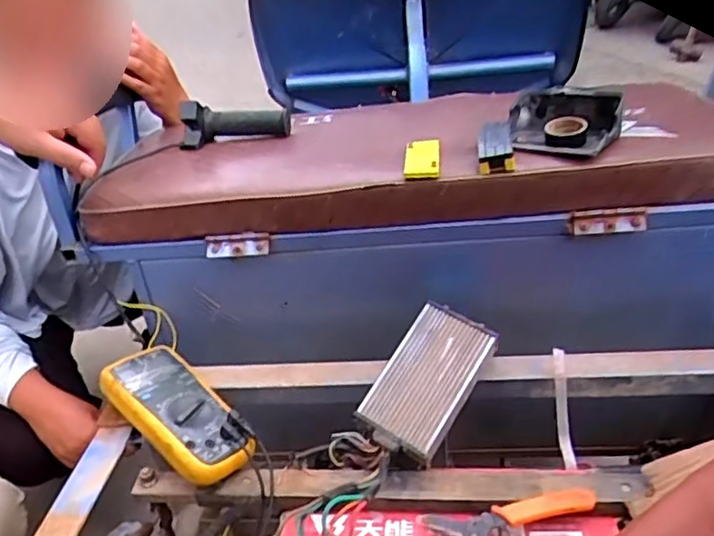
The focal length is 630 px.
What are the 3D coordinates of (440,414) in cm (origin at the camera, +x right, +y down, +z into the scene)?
(8.3, 14.6, 63.0)

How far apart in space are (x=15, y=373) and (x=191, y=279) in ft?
1.108

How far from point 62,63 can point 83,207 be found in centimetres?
28.4

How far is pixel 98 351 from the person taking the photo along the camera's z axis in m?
1.298

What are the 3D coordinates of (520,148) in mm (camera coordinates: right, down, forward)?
(177, -130, 689)

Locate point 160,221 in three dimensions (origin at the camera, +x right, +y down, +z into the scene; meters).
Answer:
(-0.222, -0.053, 0.710)

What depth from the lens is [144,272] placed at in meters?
0.748

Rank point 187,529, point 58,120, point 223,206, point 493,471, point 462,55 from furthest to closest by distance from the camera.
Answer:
1. point 462,55
2. point 58,120
3. point 187,529
4. point 223,206
5. point 493,471

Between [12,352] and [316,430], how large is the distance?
0.473 meters

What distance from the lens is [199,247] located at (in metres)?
0.724

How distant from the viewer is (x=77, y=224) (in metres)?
0.734

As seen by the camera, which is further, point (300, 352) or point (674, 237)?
point (300, 352)

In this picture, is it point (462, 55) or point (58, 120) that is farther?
point (462, 55)

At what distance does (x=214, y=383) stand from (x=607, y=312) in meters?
0.463

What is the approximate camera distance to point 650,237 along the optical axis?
67.2 centimetres

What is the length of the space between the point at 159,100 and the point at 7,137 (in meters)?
0.277

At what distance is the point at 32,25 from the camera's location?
84.3cm

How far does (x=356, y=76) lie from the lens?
1.287 m

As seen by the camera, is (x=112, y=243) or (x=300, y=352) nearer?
(x=112, y=243)

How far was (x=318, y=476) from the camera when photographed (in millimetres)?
624

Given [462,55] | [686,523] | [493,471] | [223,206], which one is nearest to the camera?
[686,523]

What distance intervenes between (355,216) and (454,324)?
6.26 inches

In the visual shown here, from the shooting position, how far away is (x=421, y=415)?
2.060 feet
